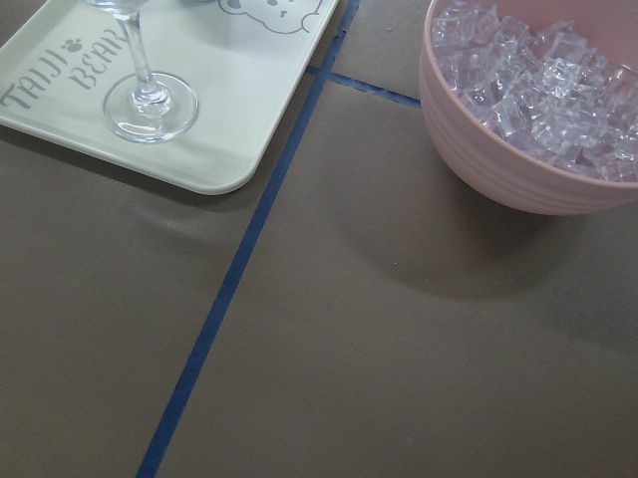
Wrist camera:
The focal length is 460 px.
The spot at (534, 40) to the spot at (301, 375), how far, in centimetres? 30.7 cm
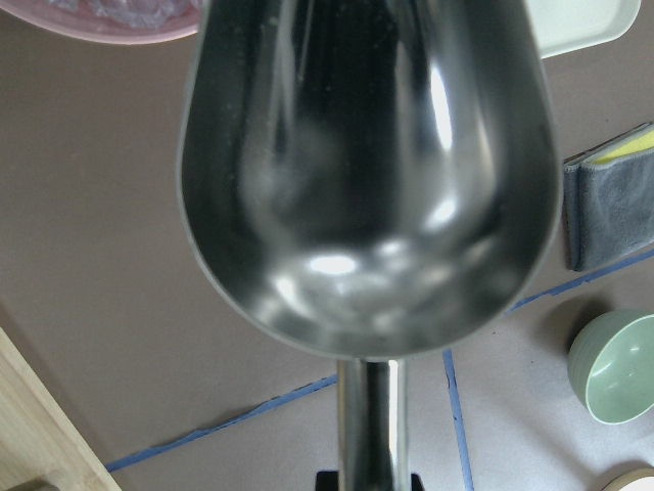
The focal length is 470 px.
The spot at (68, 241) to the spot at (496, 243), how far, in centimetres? 33.7 cm
